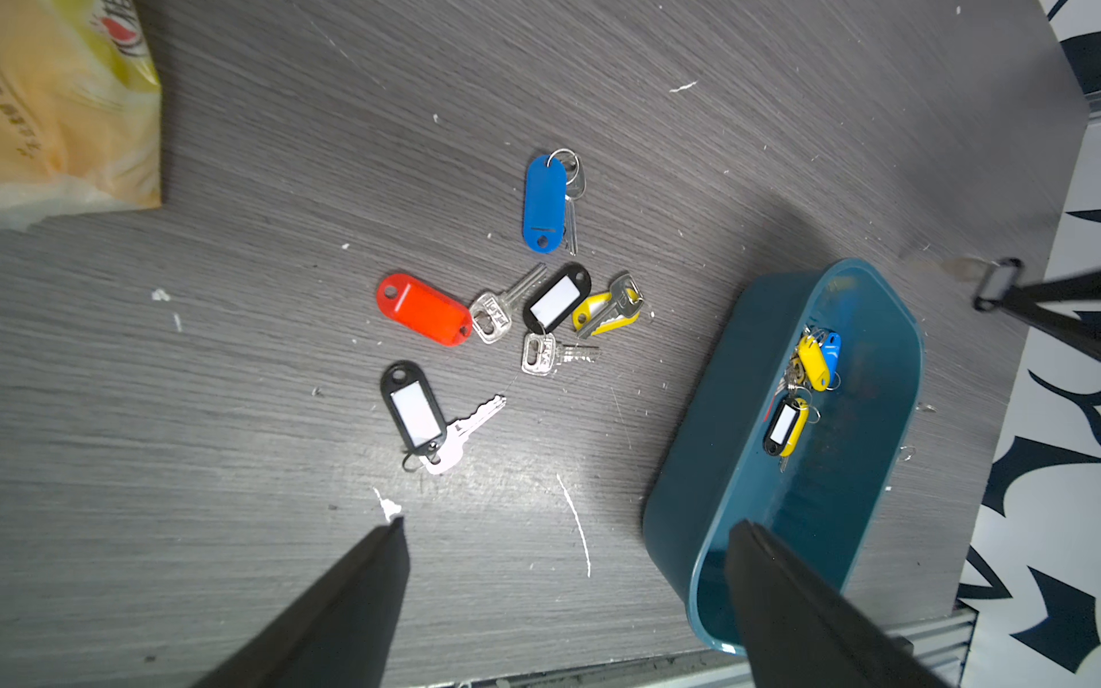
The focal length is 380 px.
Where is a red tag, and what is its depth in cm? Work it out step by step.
Position in the image: (410, 302)
Opposite edges: (379, 285), (469, 334)
Apparent size = √((469 - 379)² + (334 - 285)²) = 102 px
Real size ≈ 5.0 cm
Distance = focal length × real size / apparent size = 380 × 5.0 / 102 = 18.6 cm
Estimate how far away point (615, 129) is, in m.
0.231
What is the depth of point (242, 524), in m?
0.178
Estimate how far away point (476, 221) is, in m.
0.204
